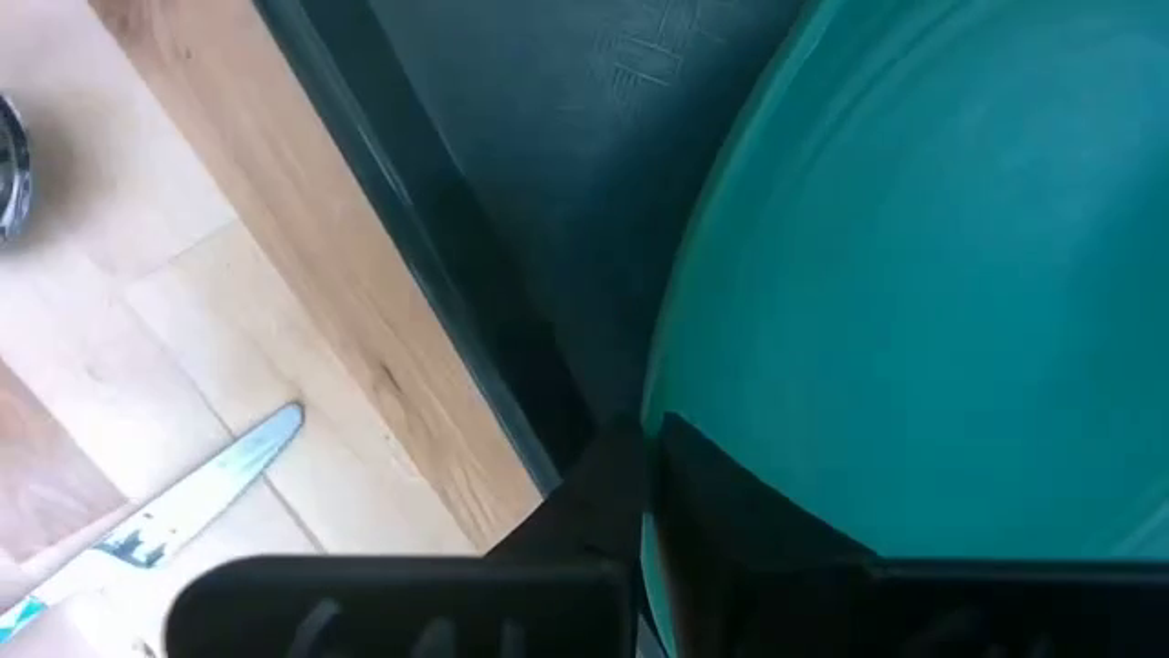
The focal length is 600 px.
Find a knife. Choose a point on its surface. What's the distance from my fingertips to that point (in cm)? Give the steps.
Where the fingertips would meet: pixel (644, 433), depth ≈ 10.9 cm
Knife: pixel (176, 514), depth ≈ 18.5 cm
Forward = object depth − fingertip depth = 18.5 − 10.9 = 7.6 cm
Right of the fingertips ≈ -14.0 cm
Down from the fingertips ≈ 3.9 cm
Total distance = √(forward² + right² + down²) = √(7.6² + (-14.0)² + 3.9²) = 16.4 cm
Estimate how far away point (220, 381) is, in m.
0.175
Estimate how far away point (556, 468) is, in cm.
18.2
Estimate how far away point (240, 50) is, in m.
0.153
